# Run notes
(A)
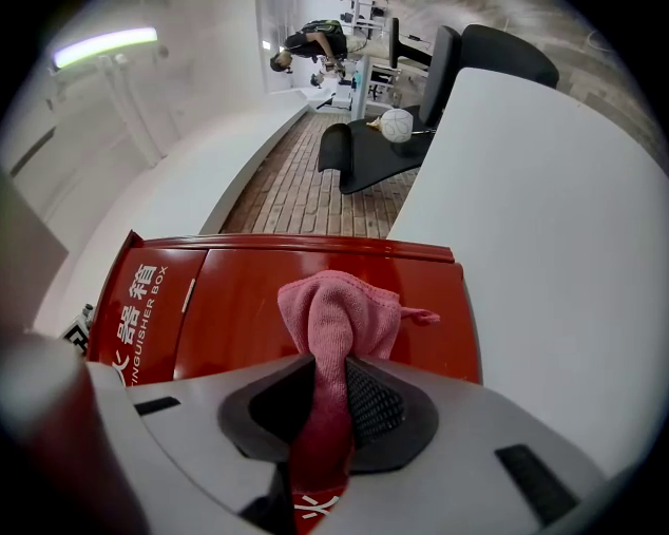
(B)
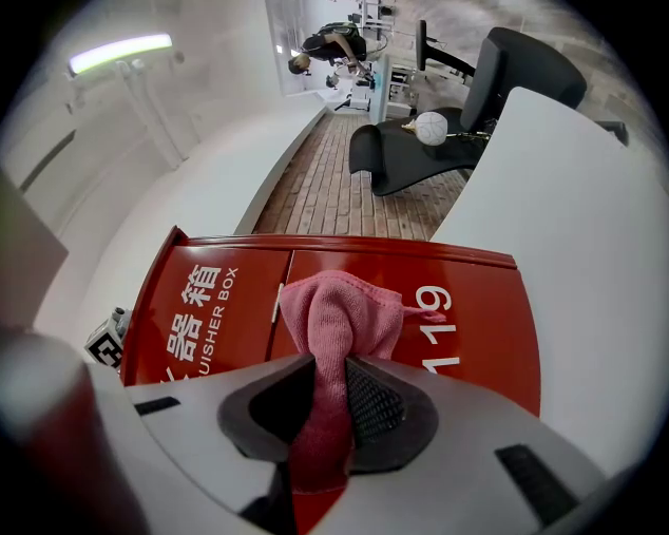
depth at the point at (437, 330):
11.8 centimetres
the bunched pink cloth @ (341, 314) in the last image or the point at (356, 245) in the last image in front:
The bunched pink cloth @ (341, 314) in the last image
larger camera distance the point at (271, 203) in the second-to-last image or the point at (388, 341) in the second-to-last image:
The point at (271, 203) in the second-to-last image
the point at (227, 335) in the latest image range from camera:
12.1 centimetres
